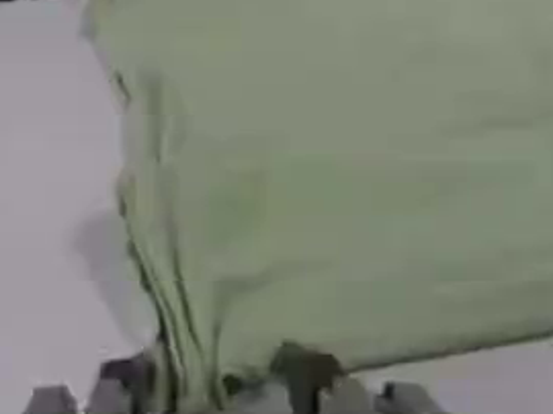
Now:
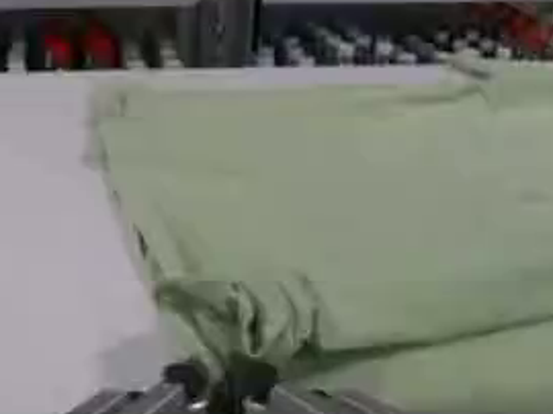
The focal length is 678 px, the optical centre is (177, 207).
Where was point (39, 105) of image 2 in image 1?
[46, 27]
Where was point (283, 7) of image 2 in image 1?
out of view
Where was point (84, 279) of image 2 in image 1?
[93, 159]
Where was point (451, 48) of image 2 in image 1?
out of view
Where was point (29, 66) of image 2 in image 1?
out of view
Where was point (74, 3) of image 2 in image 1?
out of view
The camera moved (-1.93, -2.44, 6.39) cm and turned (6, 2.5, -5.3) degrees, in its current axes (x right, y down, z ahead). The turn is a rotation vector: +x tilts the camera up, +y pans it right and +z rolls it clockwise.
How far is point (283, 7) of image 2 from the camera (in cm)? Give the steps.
In image 1: out of view, so can't triangulate
Estimated depth ≈ 148.3 cm
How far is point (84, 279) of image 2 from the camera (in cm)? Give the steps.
In image 1: (93, 159)
Lens distortion: small
Without the rotation = (93, 159) rotated by (-6, -2.5, 5.3) degrees = (65, 221)
Parallax in y = 221 - 279 = -58 px
Pixels from centre = 221 - 207 = 14 px
Depth = (focal length * move down - pixels from centre * move ahead) / parallax = (678 * (-2.44) - 14 * 6.39) / (-58) = (-1654.32 - 89.46) / (-58) = -1743.78 / (-58) = 30.1 cm
